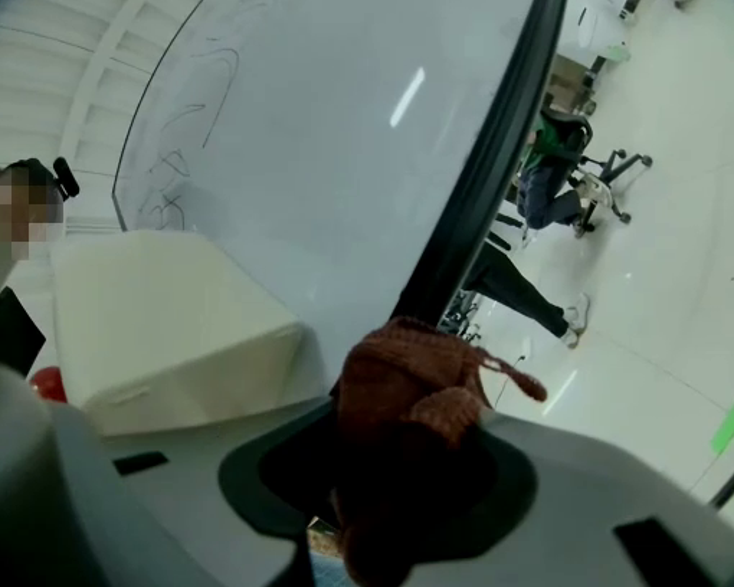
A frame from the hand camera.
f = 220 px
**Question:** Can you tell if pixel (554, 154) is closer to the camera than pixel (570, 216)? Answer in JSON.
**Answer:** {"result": true}

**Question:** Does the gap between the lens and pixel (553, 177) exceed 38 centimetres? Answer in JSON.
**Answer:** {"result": true}

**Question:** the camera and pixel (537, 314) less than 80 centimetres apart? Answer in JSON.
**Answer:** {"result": false}

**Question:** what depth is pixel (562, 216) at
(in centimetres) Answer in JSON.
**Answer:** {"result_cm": 99.1}

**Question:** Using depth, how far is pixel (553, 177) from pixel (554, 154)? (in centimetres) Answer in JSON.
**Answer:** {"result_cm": 13.4}

